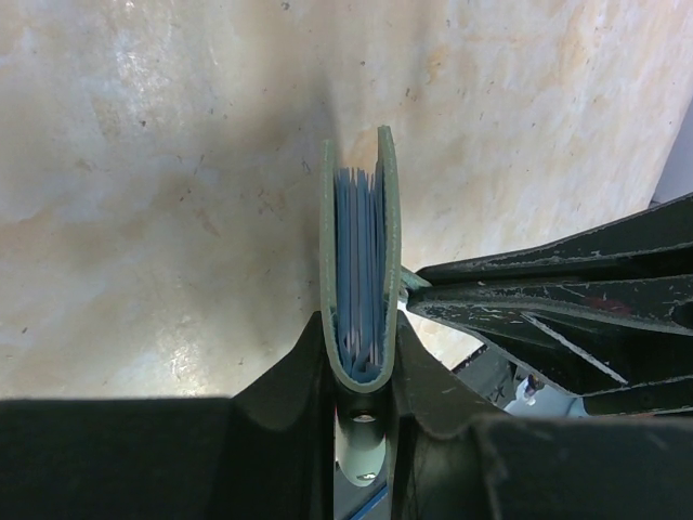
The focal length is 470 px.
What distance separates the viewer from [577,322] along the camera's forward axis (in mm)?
149

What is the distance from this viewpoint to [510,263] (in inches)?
5.77

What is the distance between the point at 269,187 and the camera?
0.499ft

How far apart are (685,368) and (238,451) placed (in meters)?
0.155

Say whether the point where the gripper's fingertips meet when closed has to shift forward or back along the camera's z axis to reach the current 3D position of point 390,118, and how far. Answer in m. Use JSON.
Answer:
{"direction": "forward", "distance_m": 0.030}

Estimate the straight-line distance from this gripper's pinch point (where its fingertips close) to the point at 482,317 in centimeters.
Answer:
4.2

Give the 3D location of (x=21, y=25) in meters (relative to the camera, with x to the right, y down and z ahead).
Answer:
(-0.064, -0.046, 0.093)

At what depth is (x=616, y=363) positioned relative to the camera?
0.509ft

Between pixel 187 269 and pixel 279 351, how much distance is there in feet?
0.203

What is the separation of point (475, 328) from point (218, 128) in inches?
4.23

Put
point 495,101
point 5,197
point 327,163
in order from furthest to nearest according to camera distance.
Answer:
point 495,101 → point 327,163 → point 5,197

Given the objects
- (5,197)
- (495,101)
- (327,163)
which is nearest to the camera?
(5,197)

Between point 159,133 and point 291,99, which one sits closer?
point 159,133

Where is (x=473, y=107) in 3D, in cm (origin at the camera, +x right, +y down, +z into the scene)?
(6.0, -7.1, 21.6)

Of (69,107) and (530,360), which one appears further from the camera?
(530,360)

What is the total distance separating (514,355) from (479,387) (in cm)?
23.0

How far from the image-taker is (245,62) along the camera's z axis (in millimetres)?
129

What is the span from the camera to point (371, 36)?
0.511 feet

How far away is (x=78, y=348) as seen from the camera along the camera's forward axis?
129mm

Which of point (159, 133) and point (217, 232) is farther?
point (217, 232)

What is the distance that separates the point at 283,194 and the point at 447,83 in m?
0.091

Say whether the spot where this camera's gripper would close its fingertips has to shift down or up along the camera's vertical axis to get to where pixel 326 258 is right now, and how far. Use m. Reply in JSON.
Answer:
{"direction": "up", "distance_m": 0.020}

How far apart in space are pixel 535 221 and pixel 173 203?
0.273m

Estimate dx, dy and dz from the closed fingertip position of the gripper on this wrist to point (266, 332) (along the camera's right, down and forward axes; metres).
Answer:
(-0.035, 0.008, 0.030)

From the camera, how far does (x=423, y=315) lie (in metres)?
0.161

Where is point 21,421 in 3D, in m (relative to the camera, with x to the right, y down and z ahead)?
(-0.023, 0.011, 0.033)

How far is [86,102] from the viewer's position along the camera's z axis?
0.106 metres
